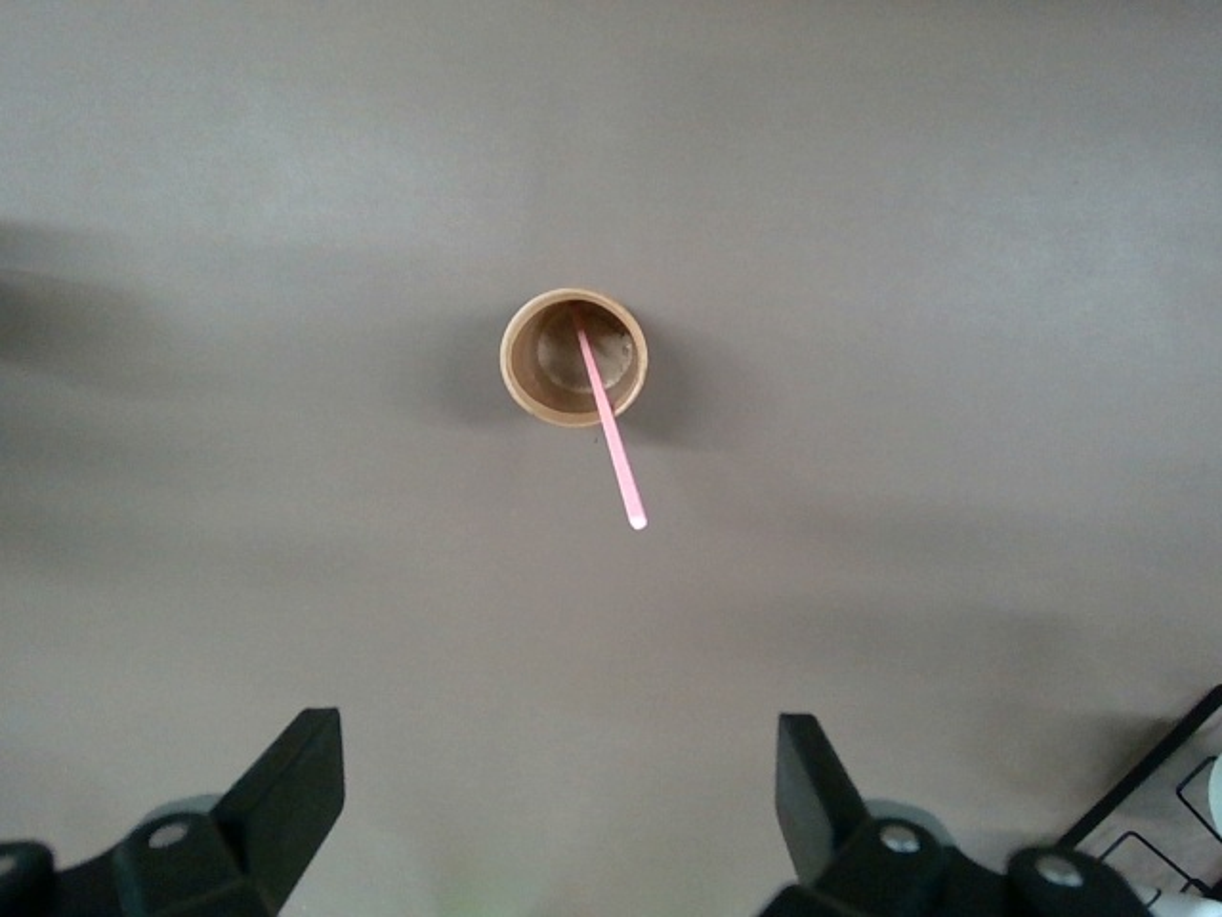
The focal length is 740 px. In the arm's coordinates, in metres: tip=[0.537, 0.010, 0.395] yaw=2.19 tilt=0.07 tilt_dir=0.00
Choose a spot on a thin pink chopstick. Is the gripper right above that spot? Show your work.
Thin pink chopstick: at (625, 478)
Spot straight below the gripper: (616, 451)
Error right in the picture ≈ 0.009 m
Error up in the picture ≈ 0.017 m (as if seen from straight overhead; perspective puts the point's pixel below the landing spot)
Picture right, in the arm's axes = (cos(yaw), sin(yaw)) = (cos(2.19), sin(2.19)) = (-0.580, 0.814)
Picture up, in the arm's axes = (-sin(yaw), cos(yaw)) = (-0.814, -0.580)
Move = error right × picture right + error up × picture up = 0.009 × (-0.580, 0.814) + 0.017 × (-0.814, -0.580) = (-0.019, -0.003) m
Goal = tip + move = (0.537, 0.010) + (-0.019, -0.003) = (0.518, 0.007) m
Distance to move = √((-0.019)² + (-0.003)²) = 0.019 m
Lined up (within 0.02 m)? 0.019 < 0.02, so yes
